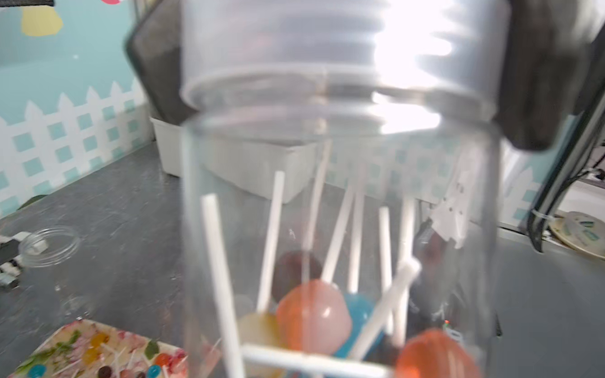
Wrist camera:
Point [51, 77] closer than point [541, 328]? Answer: No.
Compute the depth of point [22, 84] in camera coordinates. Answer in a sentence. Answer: The estimated depth of point [22, 84] from the camera is 0.608 meters.
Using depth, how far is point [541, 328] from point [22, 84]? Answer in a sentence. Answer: The distance of point [541, 328] from point [22, 84] is about 0.993 meters.
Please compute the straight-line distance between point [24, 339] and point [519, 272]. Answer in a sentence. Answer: The direct distance between point [24, 339] and point [519, 272] works out to 0.789 meters.
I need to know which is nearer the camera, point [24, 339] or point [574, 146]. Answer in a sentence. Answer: In the depth comparison of point [24, 339] and point [574, 146], the closer one is point [24, 339].
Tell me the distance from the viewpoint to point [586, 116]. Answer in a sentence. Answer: The z-distance from the camera to point [586, 116] is 0.529 meters.
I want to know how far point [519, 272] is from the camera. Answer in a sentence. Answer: The depth of point [519, 272] is 0.569 meters.
